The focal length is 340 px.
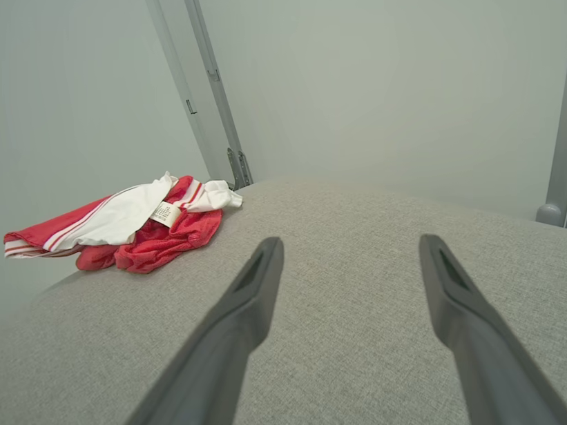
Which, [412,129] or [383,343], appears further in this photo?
[412,129]

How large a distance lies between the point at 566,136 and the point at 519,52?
0.514 feet

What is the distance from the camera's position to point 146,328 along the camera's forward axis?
1.051ft

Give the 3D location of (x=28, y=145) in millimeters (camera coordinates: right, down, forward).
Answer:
(-508, -134, 757)

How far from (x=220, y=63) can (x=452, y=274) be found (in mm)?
1166

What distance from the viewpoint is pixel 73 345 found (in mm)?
333

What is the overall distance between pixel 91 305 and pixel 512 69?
2.204 ft

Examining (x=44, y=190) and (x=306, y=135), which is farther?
(x=306, y=135)

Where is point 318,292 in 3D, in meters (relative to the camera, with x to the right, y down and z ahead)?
(0.030, 0.070, 0.295)

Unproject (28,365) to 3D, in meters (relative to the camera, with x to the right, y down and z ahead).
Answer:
(-0.227, 0.138, 0.332)

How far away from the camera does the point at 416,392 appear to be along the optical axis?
0.192 metres

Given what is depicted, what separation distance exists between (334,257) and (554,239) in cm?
21.7

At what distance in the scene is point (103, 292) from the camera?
394 millimetres

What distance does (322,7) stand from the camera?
0.740 meters

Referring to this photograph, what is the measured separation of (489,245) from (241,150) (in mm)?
1054

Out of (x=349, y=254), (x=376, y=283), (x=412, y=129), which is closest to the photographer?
(x=376, y=283)

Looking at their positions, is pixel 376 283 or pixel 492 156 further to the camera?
pixel 492 156

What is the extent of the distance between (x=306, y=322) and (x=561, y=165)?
533mm

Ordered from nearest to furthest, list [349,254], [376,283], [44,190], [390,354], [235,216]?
[390,354] → [376,283] → [349,254] → [235,216] → [44,190]

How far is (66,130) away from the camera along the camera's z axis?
31.06 inches

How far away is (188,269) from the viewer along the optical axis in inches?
15.20

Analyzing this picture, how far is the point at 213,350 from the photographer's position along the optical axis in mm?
73

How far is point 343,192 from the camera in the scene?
0.481 meters
